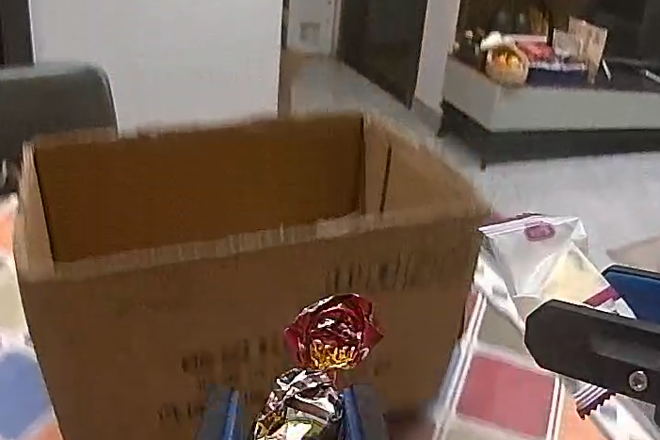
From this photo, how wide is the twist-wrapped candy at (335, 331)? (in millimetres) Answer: From the image, the width of the twist-wrapped candy at (335, 331) is estimated at 20 millimetres.
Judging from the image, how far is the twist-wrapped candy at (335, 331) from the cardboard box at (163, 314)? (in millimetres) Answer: The Euclidean distance from the twist-wrapped candy at (335, 331) to the cardboard box at (163, 314) measures 135 millimetres.
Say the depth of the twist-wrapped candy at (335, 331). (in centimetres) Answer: In camera coordinates, the twist-wrapped candy at (335, 331) has a depth of 12.8 centimetres.
